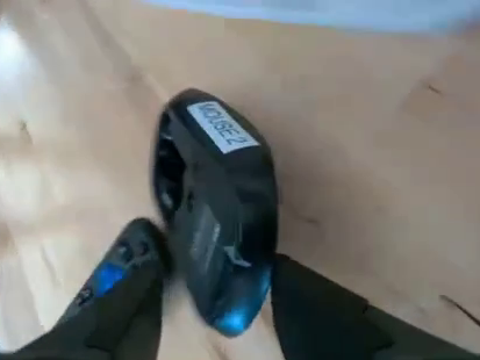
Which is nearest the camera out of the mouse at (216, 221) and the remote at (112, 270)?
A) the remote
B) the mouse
B
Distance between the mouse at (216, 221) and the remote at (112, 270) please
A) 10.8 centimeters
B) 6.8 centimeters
A
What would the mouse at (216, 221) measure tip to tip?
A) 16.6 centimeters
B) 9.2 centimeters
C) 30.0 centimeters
B
